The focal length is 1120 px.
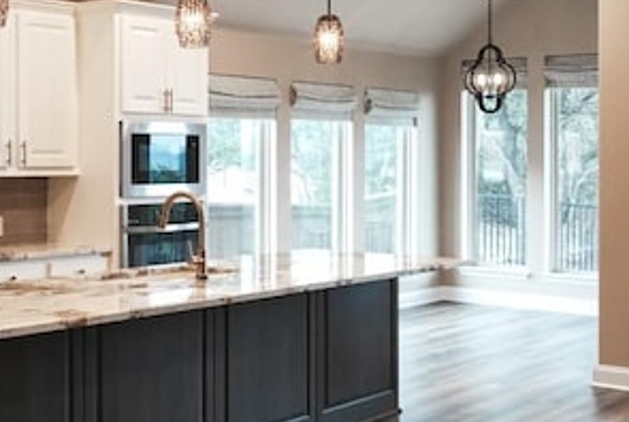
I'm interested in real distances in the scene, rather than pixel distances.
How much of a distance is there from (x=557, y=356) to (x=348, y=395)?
2.67 m

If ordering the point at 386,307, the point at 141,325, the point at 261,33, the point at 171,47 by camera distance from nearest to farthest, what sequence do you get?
the point at 141,325
the point at 386,307
the point at 171,47
the point at 261,33

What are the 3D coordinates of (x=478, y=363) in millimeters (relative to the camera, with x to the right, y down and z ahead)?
(1130, 1047, 7701)

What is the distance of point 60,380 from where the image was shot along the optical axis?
14.0ft

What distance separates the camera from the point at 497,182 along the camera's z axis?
35.5 feet

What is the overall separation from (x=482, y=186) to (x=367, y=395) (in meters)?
5.38

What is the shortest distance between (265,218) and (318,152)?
3.23ft

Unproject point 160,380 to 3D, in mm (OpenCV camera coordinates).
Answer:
(-633, 700, 4642)

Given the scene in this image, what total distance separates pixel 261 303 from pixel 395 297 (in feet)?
3.82

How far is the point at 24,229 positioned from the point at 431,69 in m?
5.02

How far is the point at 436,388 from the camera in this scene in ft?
22.6

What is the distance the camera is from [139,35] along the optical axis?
6.98 m

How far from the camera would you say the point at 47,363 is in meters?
4.22

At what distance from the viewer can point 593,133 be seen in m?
10.1

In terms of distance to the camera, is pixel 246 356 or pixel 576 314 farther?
pixel 576 314

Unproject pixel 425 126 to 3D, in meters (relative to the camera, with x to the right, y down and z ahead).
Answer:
(1.08, -0.82, 10.88)

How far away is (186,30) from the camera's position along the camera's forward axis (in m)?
4.71

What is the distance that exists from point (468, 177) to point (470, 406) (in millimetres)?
4845

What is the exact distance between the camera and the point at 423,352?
8.11 metres

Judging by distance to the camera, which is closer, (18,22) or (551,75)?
(18,22)

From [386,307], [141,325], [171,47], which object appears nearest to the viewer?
[141,325]

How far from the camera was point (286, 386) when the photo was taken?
17.4 ft
